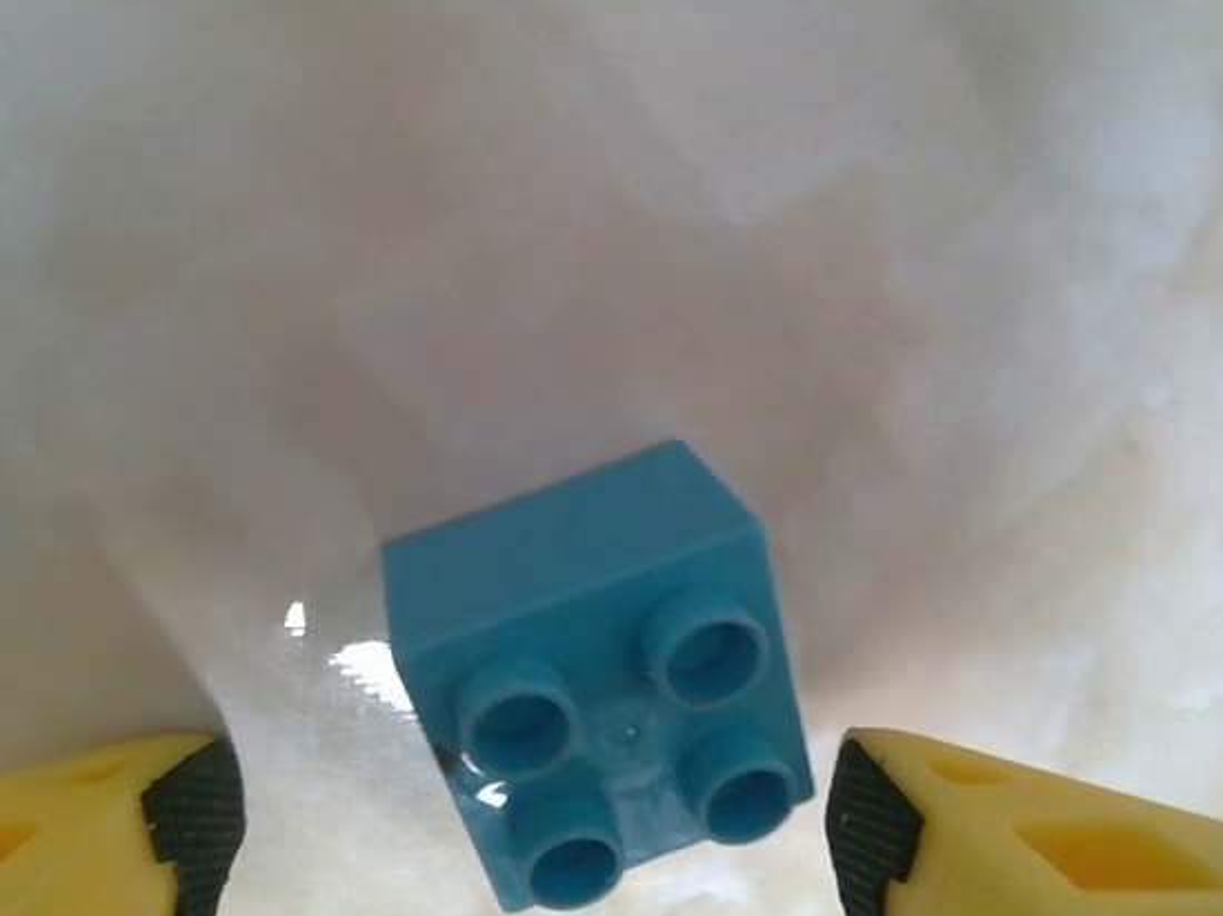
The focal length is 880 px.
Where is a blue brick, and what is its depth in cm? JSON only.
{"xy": [590, 663], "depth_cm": 7.1}
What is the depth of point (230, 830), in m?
0.093
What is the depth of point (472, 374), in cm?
8.1
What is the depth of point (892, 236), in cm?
8.3
